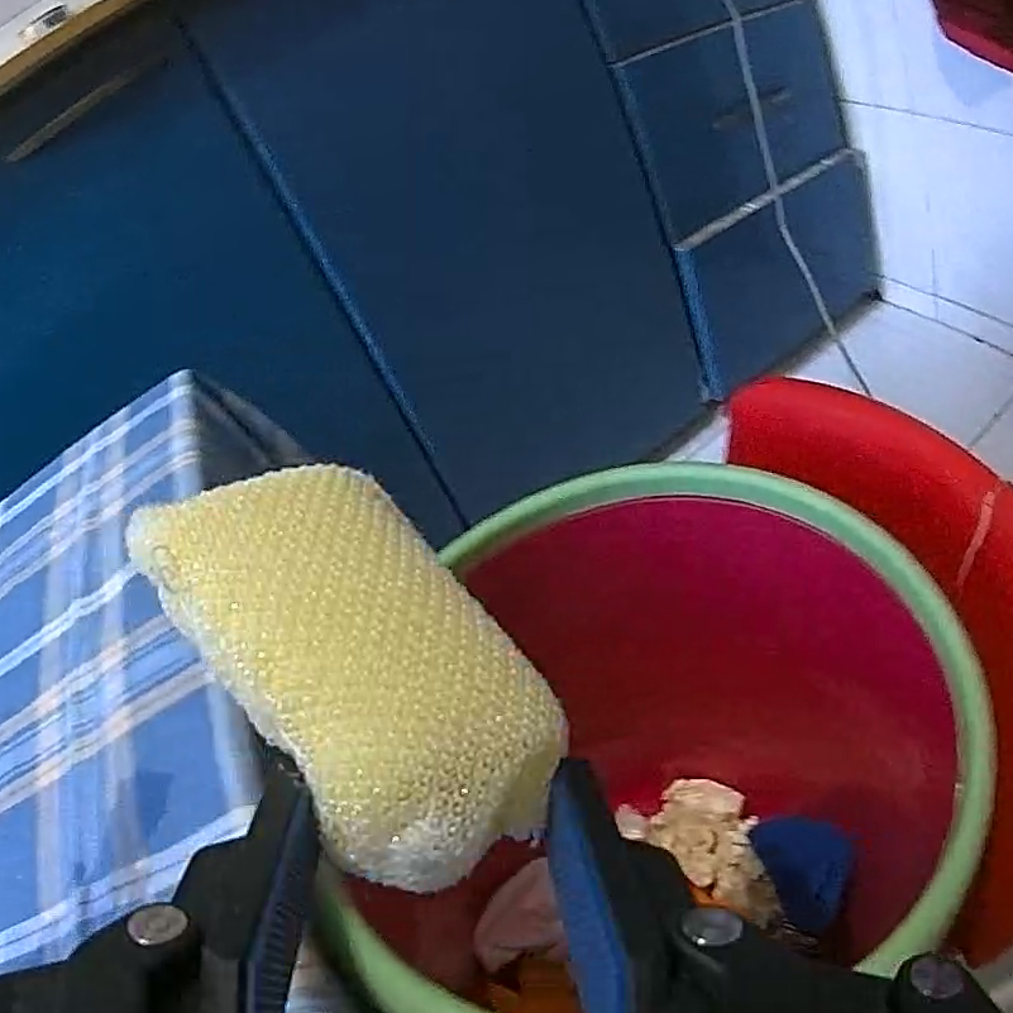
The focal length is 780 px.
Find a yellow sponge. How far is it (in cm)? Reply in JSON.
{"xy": [316, 605], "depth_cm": 12.7}
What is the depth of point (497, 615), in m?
0.348
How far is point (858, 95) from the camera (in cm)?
78.6
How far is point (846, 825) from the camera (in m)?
0.334
